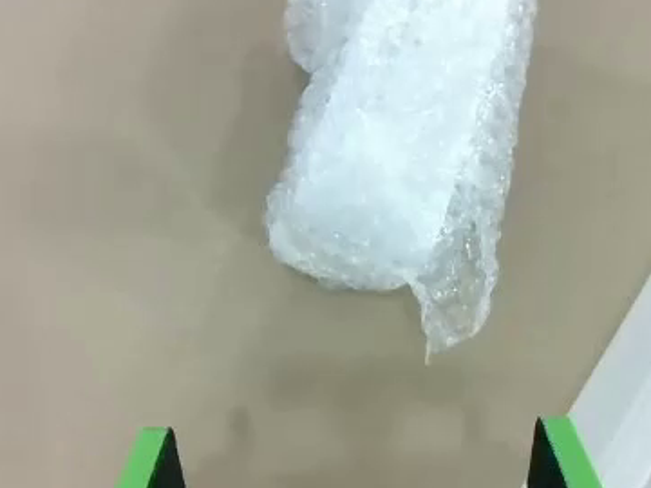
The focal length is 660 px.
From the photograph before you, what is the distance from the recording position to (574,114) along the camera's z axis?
0.962ft

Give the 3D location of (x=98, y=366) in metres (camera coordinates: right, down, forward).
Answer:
(-0.091, 0.049, 0.251)

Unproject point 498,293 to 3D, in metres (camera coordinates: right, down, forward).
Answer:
(0.074, 0.021, 0.276)

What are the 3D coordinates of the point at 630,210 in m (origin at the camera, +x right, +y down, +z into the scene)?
(0.144, -0.016, 0.289)

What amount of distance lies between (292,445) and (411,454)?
49mm

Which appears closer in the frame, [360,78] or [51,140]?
[360,78]

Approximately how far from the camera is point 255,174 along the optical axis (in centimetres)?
27.1

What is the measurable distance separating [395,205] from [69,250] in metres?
0.14

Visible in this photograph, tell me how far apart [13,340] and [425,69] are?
19.1cm

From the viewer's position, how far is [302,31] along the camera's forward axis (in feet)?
0.75

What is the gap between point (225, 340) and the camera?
0.850 feet

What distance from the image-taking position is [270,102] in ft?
0.91

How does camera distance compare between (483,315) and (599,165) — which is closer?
(483,315)

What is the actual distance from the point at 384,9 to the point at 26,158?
16.1 cm

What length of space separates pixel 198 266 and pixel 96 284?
0.139ft

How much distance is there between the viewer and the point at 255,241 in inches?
10.50

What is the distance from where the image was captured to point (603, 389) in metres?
0.25

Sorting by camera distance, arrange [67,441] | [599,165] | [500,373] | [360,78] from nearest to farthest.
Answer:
[360,78], [67,441], [500,373], [599,165]

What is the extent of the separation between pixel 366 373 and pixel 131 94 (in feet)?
0.50

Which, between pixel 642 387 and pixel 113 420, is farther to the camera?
pixel 113 420

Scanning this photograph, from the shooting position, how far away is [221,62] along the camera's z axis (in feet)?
0.91

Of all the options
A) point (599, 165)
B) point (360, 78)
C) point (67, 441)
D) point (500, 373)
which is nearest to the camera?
point (360, 78)

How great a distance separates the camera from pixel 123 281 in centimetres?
25.8
